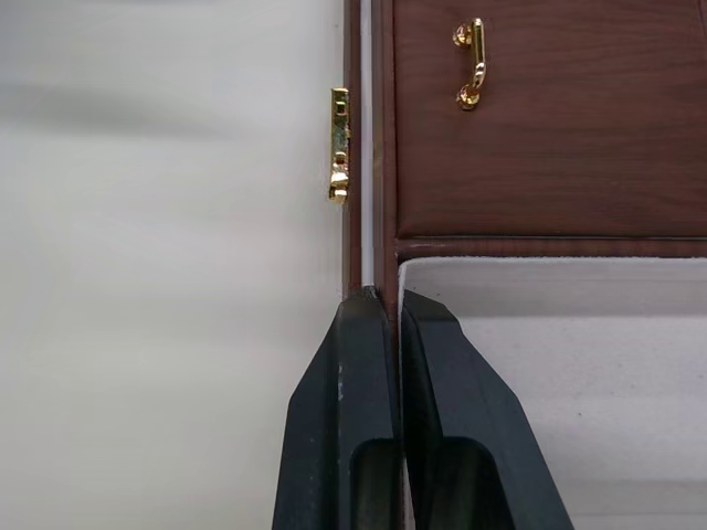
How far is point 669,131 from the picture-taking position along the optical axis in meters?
0.10

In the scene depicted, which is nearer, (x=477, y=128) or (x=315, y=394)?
(x=315, y=394)

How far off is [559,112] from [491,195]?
28mm

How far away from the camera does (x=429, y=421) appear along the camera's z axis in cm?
6.3

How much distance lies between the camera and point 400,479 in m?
0.06

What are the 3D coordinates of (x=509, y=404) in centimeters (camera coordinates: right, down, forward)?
(2.3, 2.0, 6.3)

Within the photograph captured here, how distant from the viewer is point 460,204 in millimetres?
88

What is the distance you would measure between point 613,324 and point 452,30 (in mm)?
84

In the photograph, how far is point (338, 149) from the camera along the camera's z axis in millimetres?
122

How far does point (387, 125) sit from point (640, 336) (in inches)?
3.38

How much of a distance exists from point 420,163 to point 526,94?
0.104ft

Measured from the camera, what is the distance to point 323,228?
18.0 centimetres

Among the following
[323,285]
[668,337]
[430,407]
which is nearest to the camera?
[430,407]

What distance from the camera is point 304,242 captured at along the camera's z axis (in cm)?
17.9

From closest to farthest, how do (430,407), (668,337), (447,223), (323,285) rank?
(430,407) → (447,223) → (668,337) → (323,285)

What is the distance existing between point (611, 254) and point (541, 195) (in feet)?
0.06

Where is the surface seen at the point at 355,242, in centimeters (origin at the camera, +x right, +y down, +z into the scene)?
(0.0, -0.7, 13.0)

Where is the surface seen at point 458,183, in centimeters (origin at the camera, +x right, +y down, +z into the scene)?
(2.1, -1.7, 8.8)

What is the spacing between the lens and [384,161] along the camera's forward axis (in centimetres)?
8.6

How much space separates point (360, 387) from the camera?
0.06 meters

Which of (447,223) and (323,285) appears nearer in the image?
(447,223)

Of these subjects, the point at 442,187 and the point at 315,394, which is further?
the point at 442,187

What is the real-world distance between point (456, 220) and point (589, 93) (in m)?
0.05
